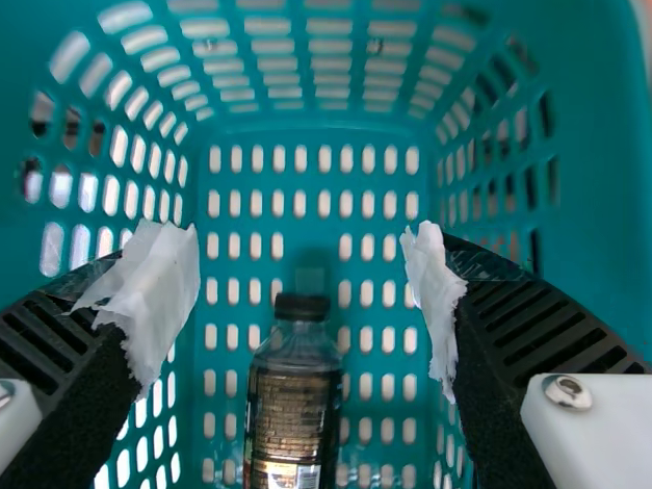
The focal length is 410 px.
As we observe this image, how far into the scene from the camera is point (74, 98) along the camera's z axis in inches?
8.11

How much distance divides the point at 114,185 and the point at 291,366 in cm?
15.6

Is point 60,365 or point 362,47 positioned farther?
point 362,47

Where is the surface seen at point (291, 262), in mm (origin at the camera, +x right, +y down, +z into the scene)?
(-28, 15, 334)

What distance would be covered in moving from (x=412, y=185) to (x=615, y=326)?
20.7cm

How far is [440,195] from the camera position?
1.010 ft

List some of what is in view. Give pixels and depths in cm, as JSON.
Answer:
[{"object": "bottle", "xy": [294, 411], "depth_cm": 26.1}]

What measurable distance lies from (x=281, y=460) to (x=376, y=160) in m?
0.23

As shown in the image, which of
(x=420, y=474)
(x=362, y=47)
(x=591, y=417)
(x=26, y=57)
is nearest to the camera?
(x=591, y=417)

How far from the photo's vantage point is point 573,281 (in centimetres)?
16.2

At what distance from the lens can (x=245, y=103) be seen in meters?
0.30

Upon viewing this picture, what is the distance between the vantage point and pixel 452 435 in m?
0.28

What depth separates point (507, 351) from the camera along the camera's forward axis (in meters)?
0.08

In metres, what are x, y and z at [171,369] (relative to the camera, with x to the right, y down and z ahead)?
(-0.117, 0.094, 0.305)

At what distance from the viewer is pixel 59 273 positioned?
202 mm

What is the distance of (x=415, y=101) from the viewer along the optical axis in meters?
0.29

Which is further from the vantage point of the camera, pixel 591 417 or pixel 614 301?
pixel 614 301

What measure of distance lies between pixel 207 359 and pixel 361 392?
12.9cm
